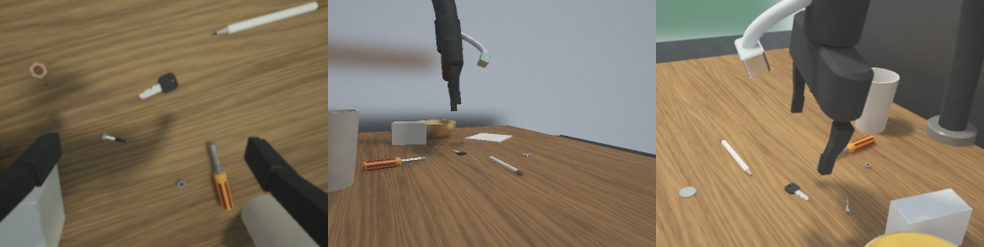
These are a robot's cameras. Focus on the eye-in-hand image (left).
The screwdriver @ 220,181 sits 0.264 m from the camera.
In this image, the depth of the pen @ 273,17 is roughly 0.194 m.
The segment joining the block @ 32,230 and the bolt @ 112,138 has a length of 0.101 m.
